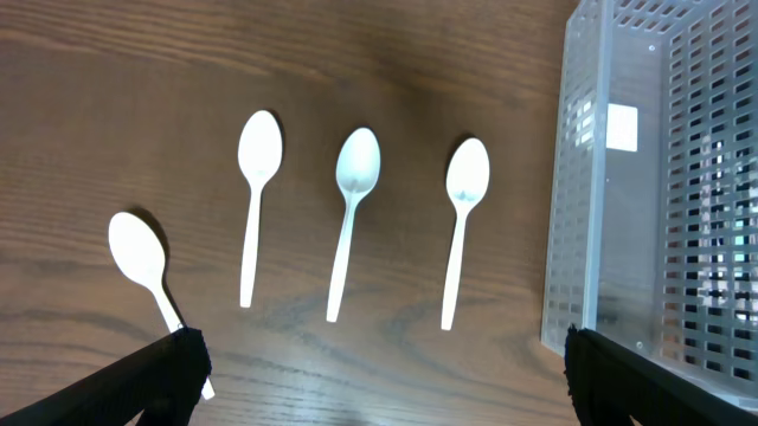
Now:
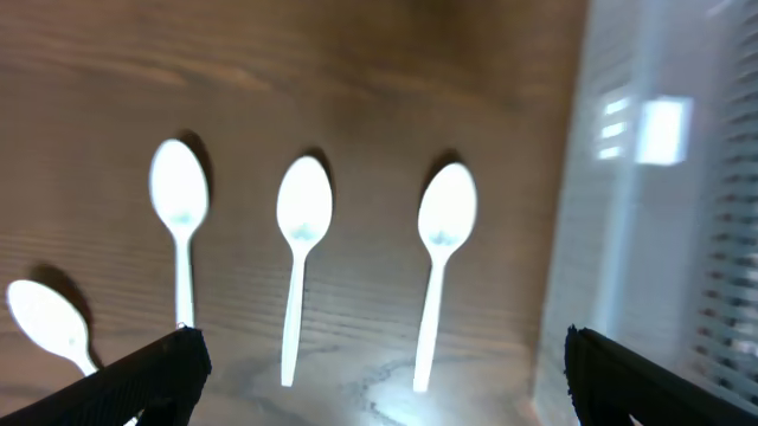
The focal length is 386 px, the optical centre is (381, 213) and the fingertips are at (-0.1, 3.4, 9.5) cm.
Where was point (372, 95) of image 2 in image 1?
[412, 92]
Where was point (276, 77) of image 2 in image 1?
[340, 76]
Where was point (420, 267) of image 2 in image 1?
[447, 220]
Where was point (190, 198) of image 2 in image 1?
[267, 156]
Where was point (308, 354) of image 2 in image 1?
[352, 293]
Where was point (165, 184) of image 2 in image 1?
[250, 143]
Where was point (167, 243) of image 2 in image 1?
[244, 192]
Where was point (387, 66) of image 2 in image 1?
[423, 73]
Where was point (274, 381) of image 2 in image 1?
[320, 317]
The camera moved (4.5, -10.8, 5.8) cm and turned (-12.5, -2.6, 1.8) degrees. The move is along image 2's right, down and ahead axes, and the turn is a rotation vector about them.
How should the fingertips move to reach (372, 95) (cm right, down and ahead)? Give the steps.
In image 1: (412, 92)
Lens distortion: small
With the camera's turn undone = (412, 92) rotated by (12.5, 2.6, -1.8) degrees = (428, -11)
Disparity in y = -11 - 95 = -106 px
Pixels from centre = -11 - 213 = -224 px
Depth = (focal length * move down - pixels from centre * move ahead) / disparity = (386 * (-10.8) - (-224) * 5.8) / (-106) = (-4168.8 - (-1299.2)) / (-106) = -2869.6 / (-106) = 27.1 cm
Right of the camera = (x - centre x) * depth / focal length = (372 - 381) * 27.1 / 386 = -0.6 cm
Down from the camera = (y - centre y) * depth / focal length = (95 - 213) * 27.1 / 386 = -8.3 cm
From the fingertips = (right, down, depth) - fingertips = (-0.6, -8.3, 27.1) - (-0.1, 3.4, 9.5) = (-0.5, -11.7, 17.6) cm
Between the fingers? no
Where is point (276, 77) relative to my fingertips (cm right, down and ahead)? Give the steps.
In image 1: (340, 76)
Lens distortion: small
With the camera's turn undone = (340, 76) rotated by (12.5, 2.6, -1.8) degrees = (348, -26)
Disparity in y = -26 - 77 = -103 px
Pixels from centre = -26 - 213 = -239 px
Depth = (focal length * move down - pixels from centre * move ahead) / disparity = (386 * (-10.8) - (-239) * 5.8) / (-103) = (-4168.8 - (-1386.2)) / (-103) = -2782.6 / (-103) = 27.0 cm
Right of the camera = (x - centre x) * depth / focal length = (276 - 381) * 27.0 / 386 = -7.3 cm
Down from the camera = (y - centre y) * depth / focal length = (77 - 213) * 27.0 / 386 = -9.5 cm
From the fingertips = (right, down, depth) - fingertips = (-7.3, -9.5, 27.0) - (-0.1, 3.4, 9.5) = (-7.2, -12.9, 17.5) cm
Between the fingers? no
